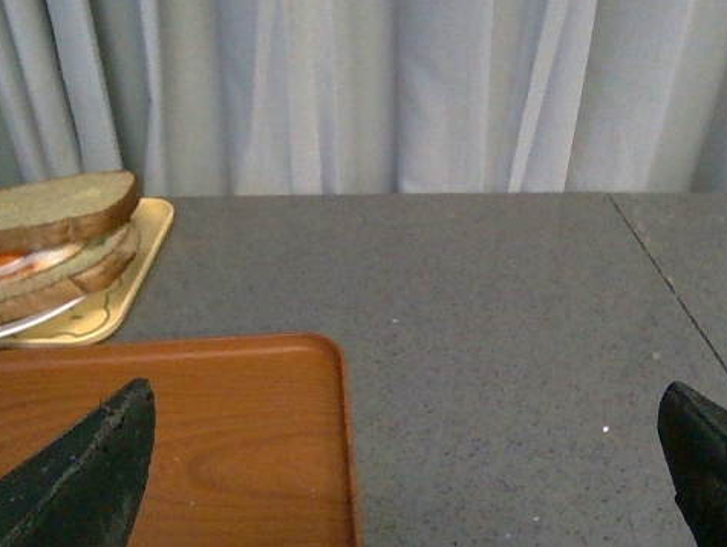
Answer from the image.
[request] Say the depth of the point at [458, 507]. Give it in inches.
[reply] Its depth is about 14.1 in.
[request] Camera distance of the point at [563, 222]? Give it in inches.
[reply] Its depth is about 24.6 in.
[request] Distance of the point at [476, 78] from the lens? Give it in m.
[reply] It's roughly 0.582 m from the lens.
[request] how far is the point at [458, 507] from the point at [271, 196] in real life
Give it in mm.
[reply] Roughly 421 mm.
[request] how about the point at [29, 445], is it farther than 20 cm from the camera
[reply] yes
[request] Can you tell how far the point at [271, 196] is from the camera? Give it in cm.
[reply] It's 67.8 cm away.
